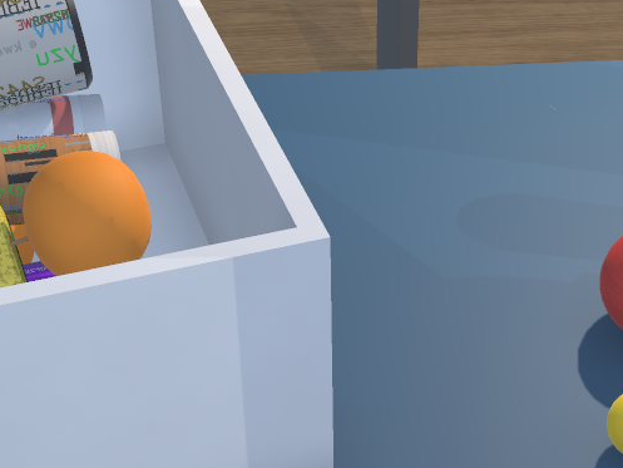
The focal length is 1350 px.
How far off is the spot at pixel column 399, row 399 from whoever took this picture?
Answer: 794mm
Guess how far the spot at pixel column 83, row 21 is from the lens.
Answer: 943mm
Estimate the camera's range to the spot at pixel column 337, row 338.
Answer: 840mm
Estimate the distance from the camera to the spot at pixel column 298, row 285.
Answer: 652mm
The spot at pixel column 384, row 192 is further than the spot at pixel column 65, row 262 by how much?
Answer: 266mm
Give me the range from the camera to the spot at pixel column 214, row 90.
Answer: 782mm
